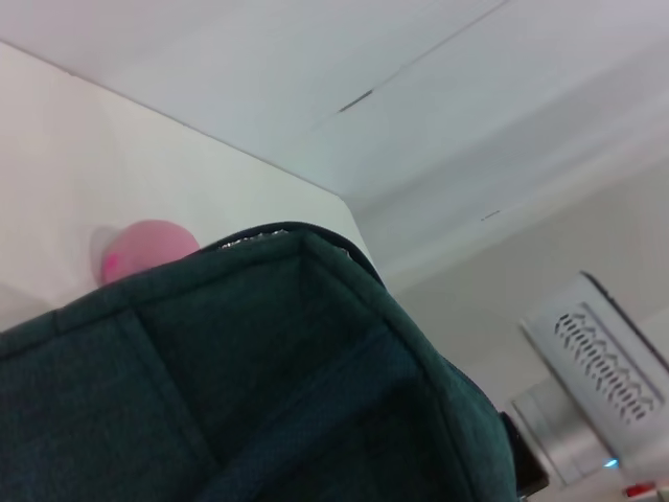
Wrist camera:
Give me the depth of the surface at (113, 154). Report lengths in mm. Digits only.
470
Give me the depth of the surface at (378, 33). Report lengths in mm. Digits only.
567
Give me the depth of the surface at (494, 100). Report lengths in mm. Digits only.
802
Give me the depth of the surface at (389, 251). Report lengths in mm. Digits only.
1303
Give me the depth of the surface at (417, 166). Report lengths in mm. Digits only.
913
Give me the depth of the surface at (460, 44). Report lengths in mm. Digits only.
638
